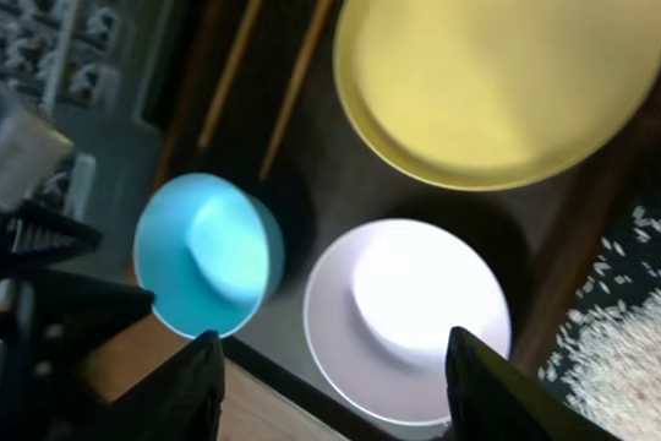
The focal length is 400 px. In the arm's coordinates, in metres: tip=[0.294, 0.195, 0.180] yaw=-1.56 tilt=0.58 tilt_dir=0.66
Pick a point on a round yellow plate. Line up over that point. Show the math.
Round yellow plate: pixel (492, 86)
Spot straight below the gripper: (430, 277)
Gap right in the image ≈ 0.039 m
Gap up in the image ≈ 0.126 m
Image right, in the arm's axes = (cos(yaw), sin(yaw)) = (cos(-1.56), sin(-1.56)) = (0.011, -1.000)
Image up, in the arm's axes = (-sin(yaw), cos(yaw)) = (1.000, 0.011)
Move = gap right * image right + gap up * image up = 0.039 * (0.011, -1.000) + 0.126 * (1.000, 0.011) = (0.126, -0.038) m
Goal = tip + move = (0.294, 0.195) + (0.126, -0.038) = (0.420, 0.157) m
Length of the move = sqrt(0.126^2 + (-0.038)^2) = 0.132 m
Already lined up (within 0.02 m)? 0.132 >= 0.02, so no
